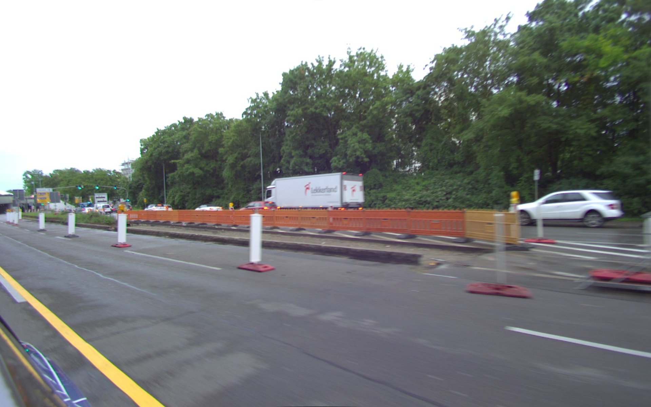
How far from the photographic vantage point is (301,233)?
1613 centimetres

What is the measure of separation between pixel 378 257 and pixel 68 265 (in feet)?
27.6

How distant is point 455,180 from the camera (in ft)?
85.9

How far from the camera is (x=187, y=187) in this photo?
58837 mm

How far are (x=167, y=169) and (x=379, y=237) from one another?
7020cm

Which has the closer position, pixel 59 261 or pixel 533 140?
pixel 59 261

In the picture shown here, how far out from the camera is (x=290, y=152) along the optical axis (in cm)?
3517

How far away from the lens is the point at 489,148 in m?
22.5

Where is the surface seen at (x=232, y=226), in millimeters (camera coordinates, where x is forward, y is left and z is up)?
(21975, 5728, -1500)

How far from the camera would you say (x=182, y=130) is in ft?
204

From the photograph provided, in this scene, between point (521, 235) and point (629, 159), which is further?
point (629, 159)

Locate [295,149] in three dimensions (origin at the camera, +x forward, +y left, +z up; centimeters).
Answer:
(3722, 280, 571)

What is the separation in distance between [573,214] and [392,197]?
13.9 meters

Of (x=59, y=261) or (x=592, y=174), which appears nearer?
(x=59, y=261)

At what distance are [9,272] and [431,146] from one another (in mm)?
28941

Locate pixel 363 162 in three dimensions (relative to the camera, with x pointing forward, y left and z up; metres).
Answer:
(35.80, -4.60, 4.07)

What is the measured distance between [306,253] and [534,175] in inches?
626

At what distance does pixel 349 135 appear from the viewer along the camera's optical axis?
1239 inches

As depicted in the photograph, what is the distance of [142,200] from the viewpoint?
74.2 meters

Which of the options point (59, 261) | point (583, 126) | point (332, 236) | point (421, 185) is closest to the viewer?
point (59, 261)

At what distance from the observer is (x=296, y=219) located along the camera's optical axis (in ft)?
58.9

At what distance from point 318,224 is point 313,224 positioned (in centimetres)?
40

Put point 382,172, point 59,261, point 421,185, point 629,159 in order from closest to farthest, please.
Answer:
1. point 59,261
2. point 629,159
3. point 421,185
4. point 382,172
